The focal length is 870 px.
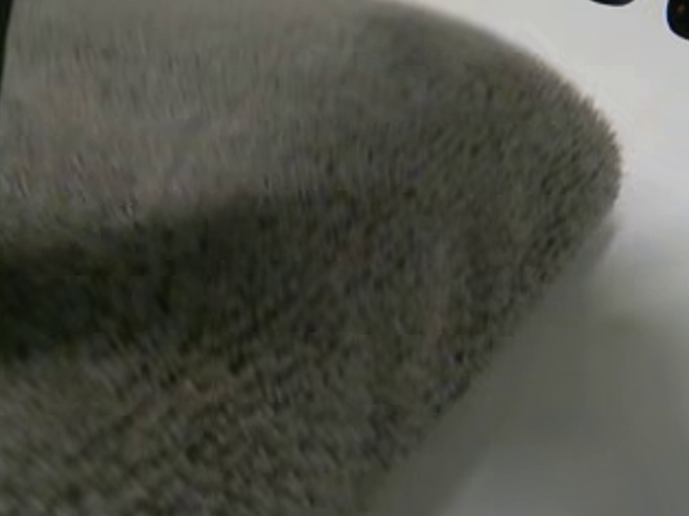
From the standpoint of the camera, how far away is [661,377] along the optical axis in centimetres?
19.4

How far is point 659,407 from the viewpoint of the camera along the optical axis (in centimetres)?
18.6

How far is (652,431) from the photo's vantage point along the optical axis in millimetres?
180

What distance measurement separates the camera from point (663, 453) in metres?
0.176

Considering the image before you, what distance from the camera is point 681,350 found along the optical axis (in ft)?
0.662

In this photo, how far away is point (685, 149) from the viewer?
0.950ft
